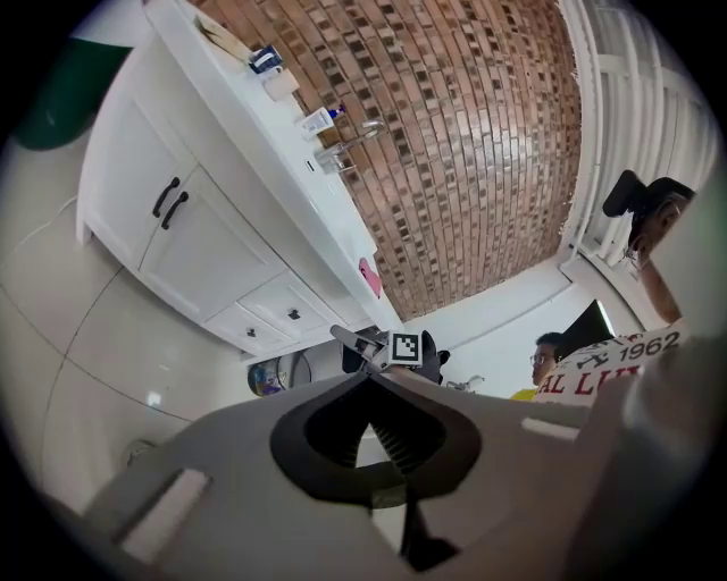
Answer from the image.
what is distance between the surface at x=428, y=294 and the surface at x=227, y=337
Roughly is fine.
150 cm

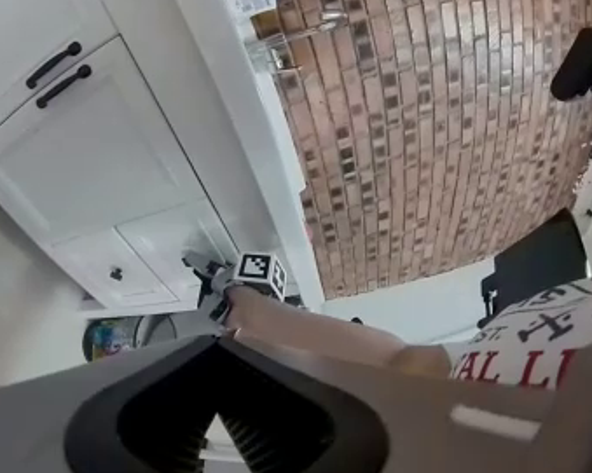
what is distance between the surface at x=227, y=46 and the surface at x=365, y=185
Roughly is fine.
102 cm

